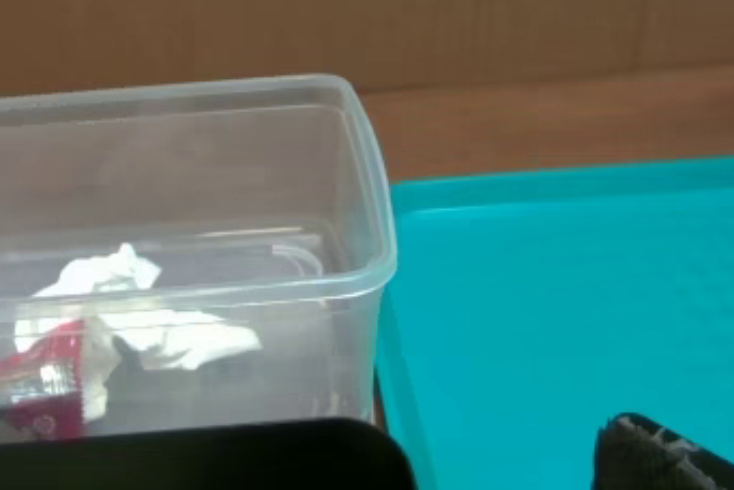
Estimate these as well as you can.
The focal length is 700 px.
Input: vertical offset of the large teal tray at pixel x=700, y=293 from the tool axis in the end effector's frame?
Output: Down by 12.8cm.
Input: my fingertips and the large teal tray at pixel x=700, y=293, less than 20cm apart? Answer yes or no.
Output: No.
